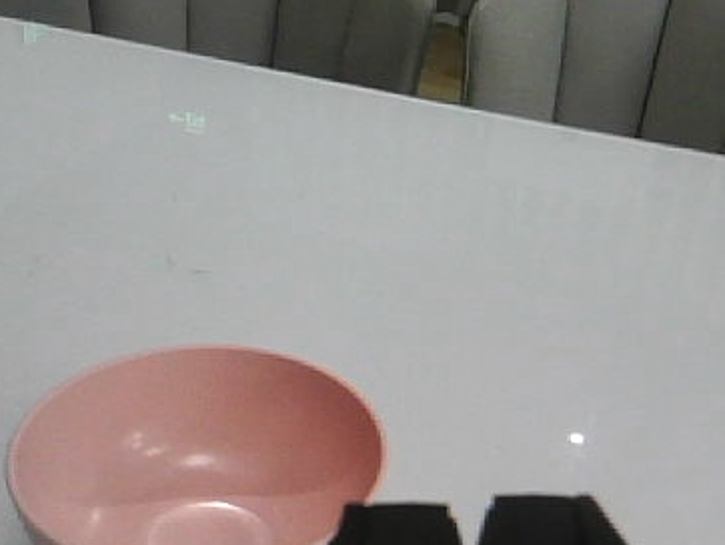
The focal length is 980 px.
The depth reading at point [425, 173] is 0.774 m.
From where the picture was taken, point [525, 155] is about 0.830 m away.
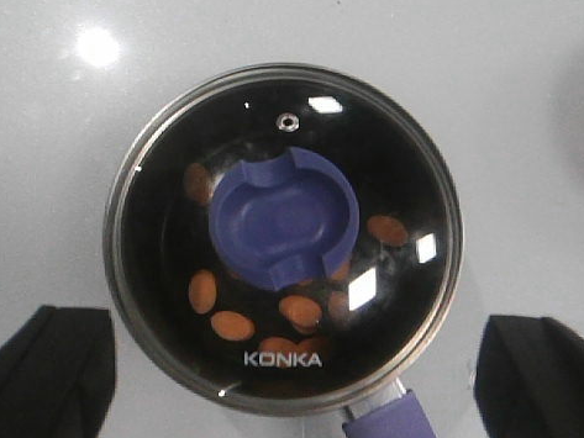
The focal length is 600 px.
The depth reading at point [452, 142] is 0.394 m.
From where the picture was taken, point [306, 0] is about 0.403 m away.
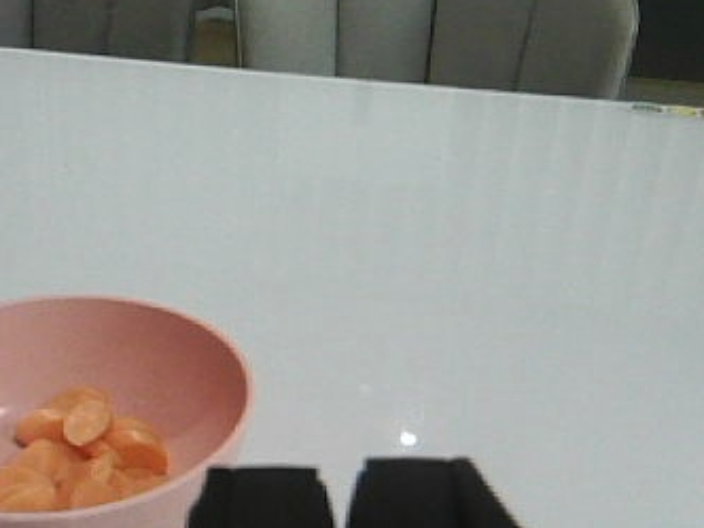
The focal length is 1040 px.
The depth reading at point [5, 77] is 0.851 m.
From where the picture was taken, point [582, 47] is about 1.231 m away.
